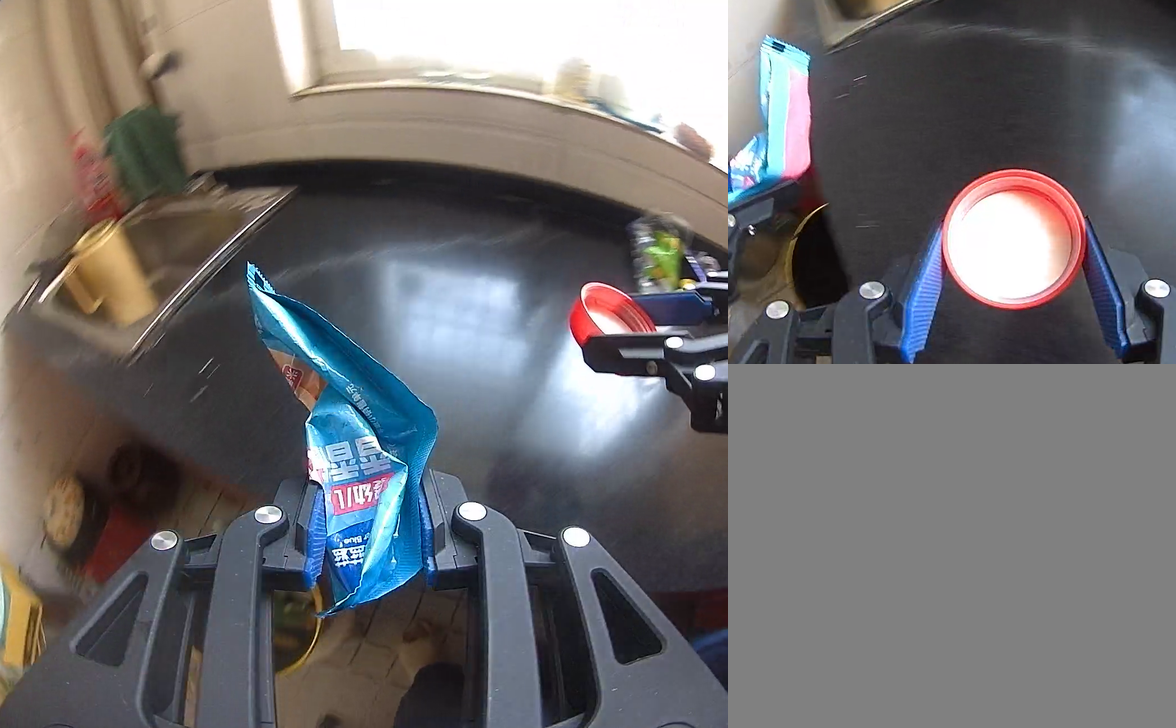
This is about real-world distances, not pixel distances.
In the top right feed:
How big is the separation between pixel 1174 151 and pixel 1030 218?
19.6 cm

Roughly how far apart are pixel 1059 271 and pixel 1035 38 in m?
0.311

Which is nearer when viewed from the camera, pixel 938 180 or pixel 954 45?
pixel 938 180

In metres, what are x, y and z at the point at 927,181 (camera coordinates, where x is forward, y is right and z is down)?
(0.287, -0.021, -0.001)

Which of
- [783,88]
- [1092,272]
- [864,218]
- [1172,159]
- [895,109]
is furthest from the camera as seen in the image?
[895,109]

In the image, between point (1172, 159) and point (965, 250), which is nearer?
point (965, 250)

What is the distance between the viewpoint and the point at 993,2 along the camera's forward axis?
0.404 metres

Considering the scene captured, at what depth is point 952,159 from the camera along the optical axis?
0.292 meters

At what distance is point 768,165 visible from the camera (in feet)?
0.487

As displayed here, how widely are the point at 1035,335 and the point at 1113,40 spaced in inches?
12.25

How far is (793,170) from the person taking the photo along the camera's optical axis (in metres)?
0.161

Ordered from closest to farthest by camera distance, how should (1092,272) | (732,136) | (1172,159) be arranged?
(1092,272) < (1172,159) < (732,136)

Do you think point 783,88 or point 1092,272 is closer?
point 1092,272

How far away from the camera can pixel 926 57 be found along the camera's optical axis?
37.4 centimetres

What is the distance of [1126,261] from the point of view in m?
0.085

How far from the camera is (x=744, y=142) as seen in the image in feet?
3.912

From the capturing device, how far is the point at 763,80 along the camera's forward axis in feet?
0.517

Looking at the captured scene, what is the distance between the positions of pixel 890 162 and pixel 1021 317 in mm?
180

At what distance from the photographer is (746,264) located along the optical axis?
1152 mm

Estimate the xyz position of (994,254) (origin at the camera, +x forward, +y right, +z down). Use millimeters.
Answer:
(115, 14, 26)

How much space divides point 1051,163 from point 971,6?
0.278 meters

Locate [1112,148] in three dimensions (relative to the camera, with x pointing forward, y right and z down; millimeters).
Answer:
(251, 133, -27)

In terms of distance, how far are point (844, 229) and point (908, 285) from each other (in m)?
0.220
